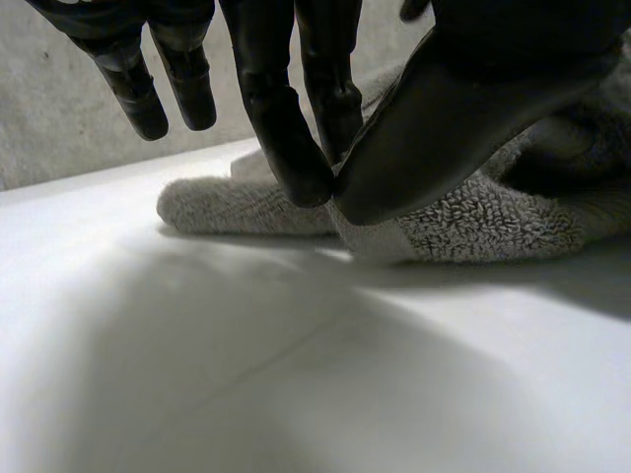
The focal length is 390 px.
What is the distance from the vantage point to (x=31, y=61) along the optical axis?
0.480 m

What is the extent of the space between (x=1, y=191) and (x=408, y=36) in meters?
0.902

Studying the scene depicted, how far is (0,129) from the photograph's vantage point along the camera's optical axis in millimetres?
473

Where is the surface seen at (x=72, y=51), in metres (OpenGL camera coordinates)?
(-0.322, 0.249, -0.506)

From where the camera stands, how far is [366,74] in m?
0.885

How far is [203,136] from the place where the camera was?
651mm

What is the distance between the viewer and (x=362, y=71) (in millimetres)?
877

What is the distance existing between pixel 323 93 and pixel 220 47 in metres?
0.587

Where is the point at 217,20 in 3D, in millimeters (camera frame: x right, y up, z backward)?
(-162, 359, -627)

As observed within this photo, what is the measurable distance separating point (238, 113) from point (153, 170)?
0.247 meters

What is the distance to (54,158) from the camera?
20.33 inches

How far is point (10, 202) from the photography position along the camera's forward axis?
1.335 feet

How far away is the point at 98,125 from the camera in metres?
0.543

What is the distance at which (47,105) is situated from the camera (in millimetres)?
500

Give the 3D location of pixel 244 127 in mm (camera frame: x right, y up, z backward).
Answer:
(-131, 204, -701)

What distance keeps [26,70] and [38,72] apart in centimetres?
1.3
